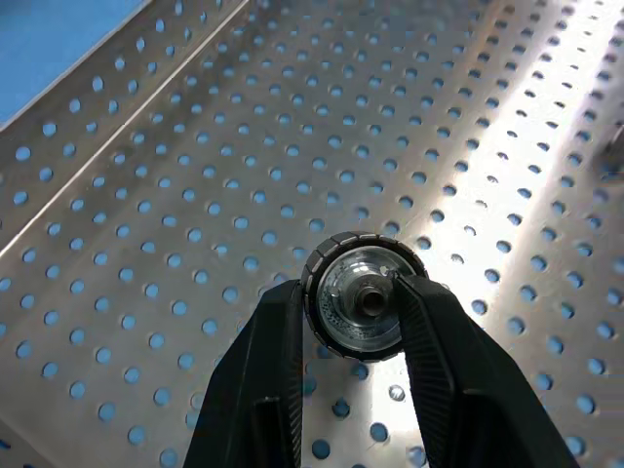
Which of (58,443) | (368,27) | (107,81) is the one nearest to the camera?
(58,443)

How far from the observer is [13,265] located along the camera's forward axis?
16.9 centimetres

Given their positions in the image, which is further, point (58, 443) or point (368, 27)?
point (368, 27)

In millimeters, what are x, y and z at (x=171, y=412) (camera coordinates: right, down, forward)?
(-54, 67, 144)

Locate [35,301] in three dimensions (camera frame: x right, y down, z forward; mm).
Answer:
(-120, 28, 163)

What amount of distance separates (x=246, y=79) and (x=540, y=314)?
18.6cm

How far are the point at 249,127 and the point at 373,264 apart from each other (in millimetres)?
123

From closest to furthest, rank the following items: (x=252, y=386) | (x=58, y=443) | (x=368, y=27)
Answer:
(x=252, y=386), (x=58, y=443), (x=368, y=27)

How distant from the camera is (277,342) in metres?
0.07

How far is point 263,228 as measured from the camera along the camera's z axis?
6.91 inches

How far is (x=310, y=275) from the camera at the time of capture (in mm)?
108

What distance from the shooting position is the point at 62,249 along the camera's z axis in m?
0.17

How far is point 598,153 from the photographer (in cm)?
18.8

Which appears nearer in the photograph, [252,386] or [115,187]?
[252,386]

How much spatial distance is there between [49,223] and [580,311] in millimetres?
236

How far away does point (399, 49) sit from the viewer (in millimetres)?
220

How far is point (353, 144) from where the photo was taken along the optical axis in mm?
194

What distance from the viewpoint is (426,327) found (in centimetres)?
7.5

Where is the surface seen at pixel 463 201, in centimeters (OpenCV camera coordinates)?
(6.9, -1.6, 17.9)

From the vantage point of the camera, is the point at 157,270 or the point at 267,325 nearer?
the point at 267,325

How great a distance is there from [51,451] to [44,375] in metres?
0.03

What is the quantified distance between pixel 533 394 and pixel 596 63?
0.23m

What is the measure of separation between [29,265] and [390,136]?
0.18m
